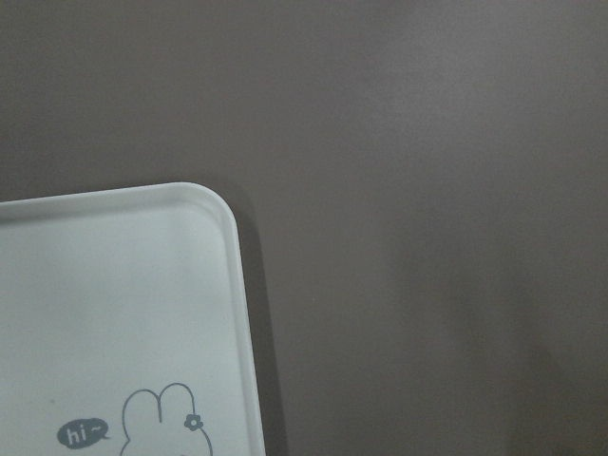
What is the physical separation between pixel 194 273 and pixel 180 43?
0.529 feet

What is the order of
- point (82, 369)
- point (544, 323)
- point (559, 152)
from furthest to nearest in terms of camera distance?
point (559, 152), point (544, 323), point (82, 369)

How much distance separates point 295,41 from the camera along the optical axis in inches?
12.45

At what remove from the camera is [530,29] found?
13.23 inches

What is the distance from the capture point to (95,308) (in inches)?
10.58

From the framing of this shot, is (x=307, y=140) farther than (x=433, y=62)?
No

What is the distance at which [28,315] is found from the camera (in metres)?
0.265

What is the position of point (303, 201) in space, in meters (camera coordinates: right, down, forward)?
(-0.001, -0.019, 0.294)

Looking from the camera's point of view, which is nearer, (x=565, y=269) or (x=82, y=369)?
(x=82, y=369)

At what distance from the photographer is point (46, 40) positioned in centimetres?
30.0

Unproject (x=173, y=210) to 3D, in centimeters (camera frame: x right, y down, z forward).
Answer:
(-8.4, -1.3, 28.4)

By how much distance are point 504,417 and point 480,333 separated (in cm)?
5.3

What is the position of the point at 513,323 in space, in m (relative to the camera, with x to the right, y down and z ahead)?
(0.138, 0.061, 0.291)

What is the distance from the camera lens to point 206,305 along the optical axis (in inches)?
10.82

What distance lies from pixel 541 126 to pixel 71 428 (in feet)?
1.206

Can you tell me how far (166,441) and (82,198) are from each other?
15.4 centimetres

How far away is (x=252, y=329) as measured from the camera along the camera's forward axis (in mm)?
276

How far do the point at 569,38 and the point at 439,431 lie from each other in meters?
0.305

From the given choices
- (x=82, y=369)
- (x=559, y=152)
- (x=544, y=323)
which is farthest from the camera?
(x=559, y=152)

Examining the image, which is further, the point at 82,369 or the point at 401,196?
the point at 401,196

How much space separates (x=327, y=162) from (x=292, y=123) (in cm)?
3.6

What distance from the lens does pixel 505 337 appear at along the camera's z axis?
0.289 m

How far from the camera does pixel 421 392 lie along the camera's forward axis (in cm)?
27.8
